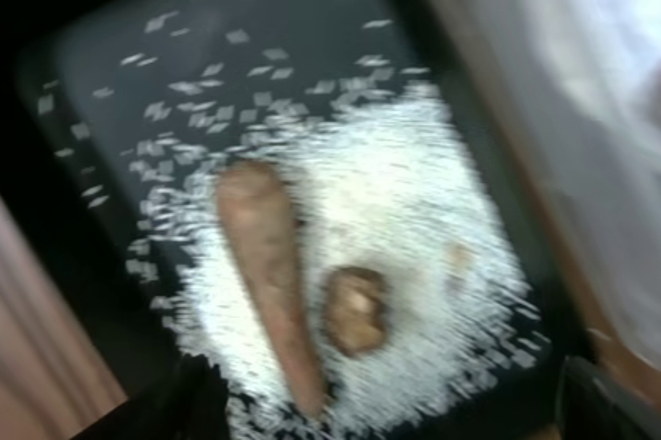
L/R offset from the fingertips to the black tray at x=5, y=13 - 15.6 centimetres left.
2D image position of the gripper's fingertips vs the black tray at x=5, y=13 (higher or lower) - Lower.
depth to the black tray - 20.4 centimetres.
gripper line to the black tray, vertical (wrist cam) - 5.2 centimetres up.
